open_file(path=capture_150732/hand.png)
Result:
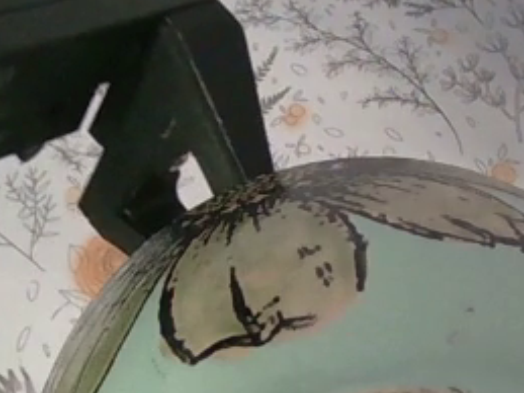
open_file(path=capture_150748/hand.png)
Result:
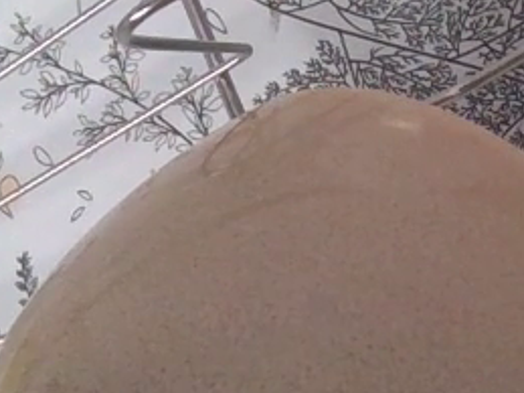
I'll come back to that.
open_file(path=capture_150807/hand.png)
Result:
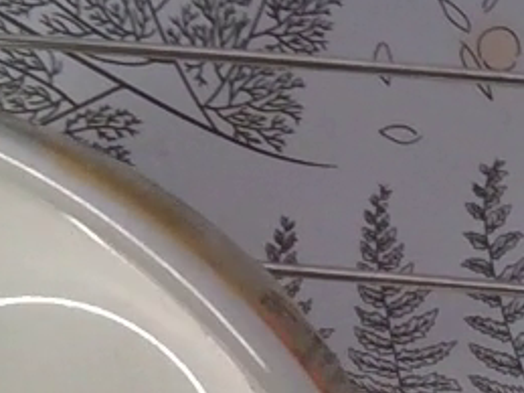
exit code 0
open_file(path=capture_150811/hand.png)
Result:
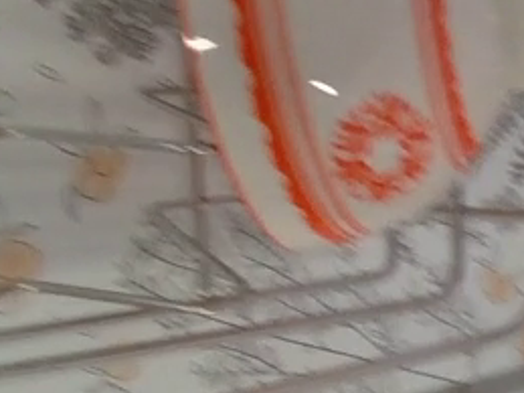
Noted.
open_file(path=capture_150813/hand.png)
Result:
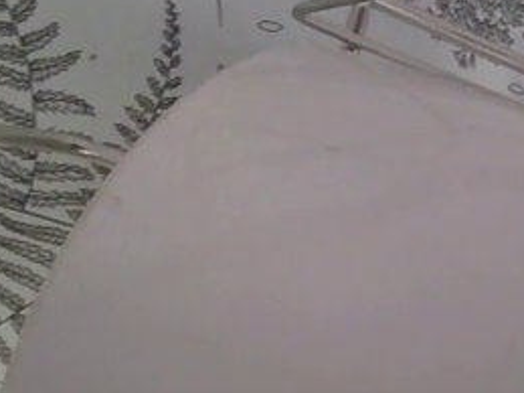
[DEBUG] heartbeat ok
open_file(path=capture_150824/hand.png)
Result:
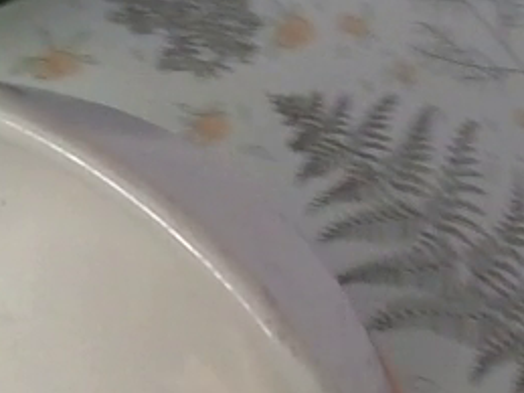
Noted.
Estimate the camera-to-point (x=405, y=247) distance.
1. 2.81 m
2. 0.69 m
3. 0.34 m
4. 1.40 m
3.

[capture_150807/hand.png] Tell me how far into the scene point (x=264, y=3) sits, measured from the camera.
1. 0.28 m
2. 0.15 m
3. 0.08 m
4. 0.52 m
2.

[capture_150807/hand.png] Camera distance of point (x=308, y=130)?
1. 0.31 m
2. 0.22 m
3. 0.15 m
3.

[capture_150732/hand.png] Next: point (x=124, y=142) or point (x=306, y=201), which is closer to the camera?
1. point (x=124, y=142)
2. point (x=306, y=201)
2.

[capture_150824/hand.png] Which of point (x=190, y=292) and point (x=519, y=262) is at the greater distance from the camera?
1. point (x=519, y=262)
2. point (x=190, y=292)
1.

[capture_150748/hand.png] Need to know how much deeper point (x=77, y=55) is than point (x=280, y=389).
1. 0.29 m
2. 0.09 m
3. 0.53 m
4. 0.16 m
4.

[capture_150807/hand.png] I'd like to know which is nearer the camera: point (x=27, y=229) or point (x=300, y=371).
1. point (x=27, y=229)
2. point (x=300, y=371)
2.

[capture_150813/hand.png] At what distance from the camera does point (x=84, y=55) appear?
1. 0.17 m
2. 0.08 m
1.

